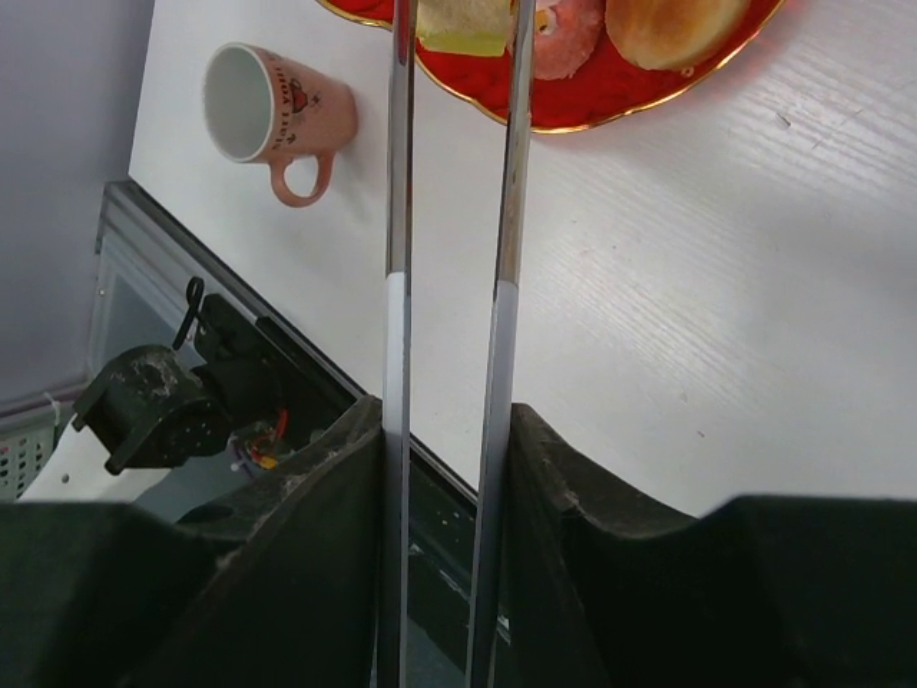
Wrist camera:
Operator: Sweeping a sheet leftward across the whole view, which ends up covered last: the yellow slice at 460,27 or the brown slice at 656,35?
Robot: the yellow slice
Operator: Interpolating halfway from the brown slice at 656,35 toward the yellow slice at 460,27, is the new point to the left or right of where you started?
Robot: left
